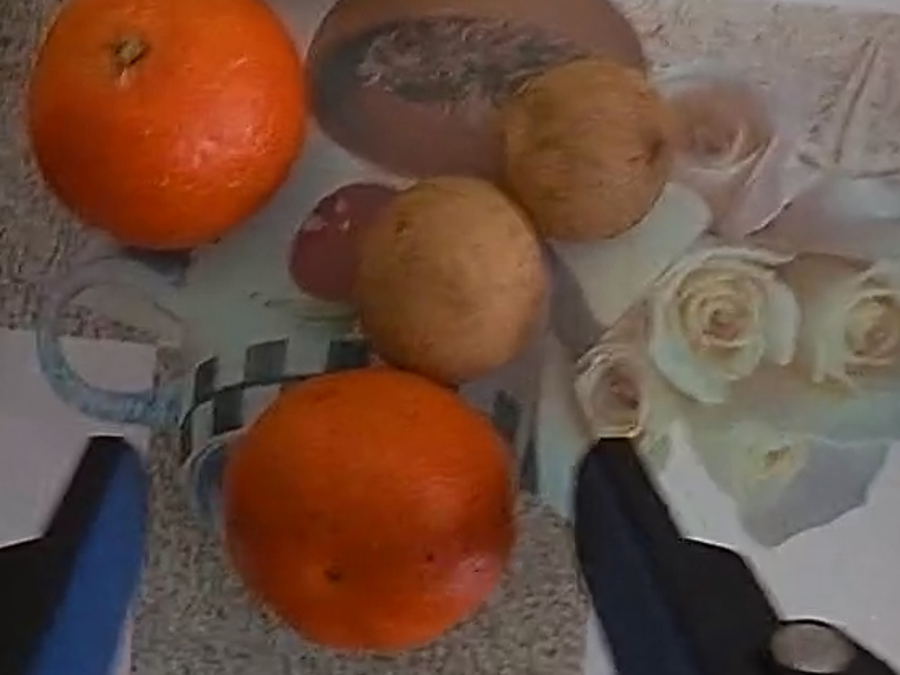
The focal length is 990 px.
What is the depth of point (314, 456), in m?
0.111
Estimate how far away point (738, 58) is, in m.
0.141
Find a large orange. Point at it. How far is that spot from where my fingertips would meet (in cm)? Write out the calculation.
Where the fingertips would meet: at (359, 478), depth ≈ 12.9 cm
Large orange: at (168, 103), depth ≈ 11.9 cm
Forward = object depth - fingertip depth = 11.9 - 12.9 = -1.0 cm
Right of the fingertips ≈ -2.3 cm
Down from the fingertips ≈ -4.9 cm
Distance = √(forward² + right² + down²) = √((-1.0)² + (-2.3)² + (-4.9)²) = 5.5 cm
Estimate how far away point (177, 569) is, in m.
0.133
